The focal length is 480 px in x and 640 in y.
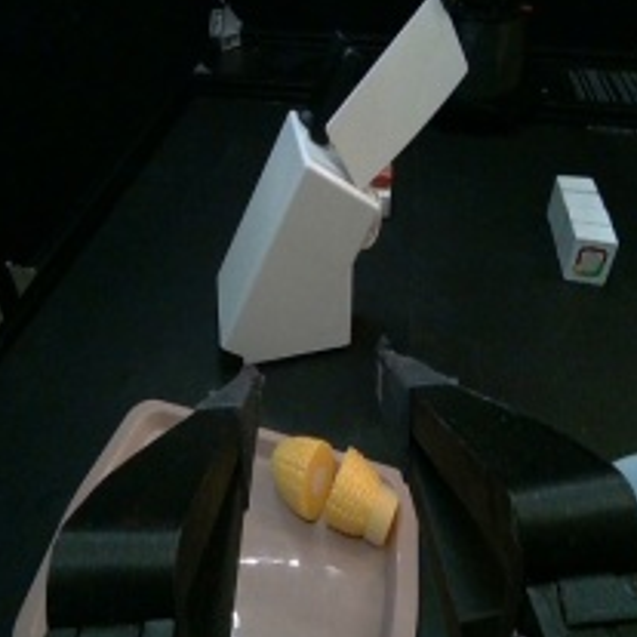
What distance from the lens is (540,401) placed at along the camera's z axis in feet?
1.381

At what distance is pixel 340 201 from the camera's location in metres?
0.380

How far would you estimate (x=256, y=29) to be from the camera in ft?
3.262

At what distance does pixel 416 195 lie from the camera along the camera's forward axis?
621 mm

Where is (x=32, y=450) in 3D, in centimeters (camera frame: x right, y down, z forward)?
(-23.7, 8.2, 39.5)

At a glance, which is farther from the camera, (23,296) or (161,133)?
(161,133)

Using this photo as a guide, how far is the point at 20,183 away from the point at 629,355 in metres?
0.622

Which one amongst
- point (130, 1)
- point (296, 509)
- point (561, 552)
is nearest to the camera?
point (561, 552)

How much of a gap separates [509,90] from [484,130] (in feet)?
0.220

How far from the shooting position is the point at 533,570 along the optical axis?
0.237 feet

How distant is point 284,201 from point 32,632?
277mm

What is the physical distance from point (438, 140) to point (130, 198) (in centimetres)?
44.0

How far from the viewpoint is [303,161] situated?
364 mm

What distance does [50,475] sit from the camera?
38.1cm

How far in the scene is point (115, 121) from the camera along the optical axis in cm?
65.3

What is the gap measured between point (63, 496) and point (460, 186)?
0.521 meters

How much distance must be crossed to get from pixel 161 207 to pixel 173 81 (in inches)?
11.07

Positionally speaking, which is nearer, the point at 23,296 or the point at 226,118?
the point at 23,296

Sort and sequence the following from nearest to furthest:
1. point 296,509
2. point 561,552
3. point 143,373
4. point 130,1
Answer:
point 561,552
point 296,509
point 143,373
point 130,1

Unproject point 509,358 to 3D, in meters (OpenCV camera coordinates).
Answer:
(0.178, 0.028, 0.451)

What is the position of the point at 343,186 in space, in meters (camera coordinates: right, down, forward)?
(0.019, -0.078, 0.376)

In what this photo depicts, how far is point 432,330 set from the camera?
0.474 m

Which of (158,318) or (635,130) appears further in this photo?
(635,130)
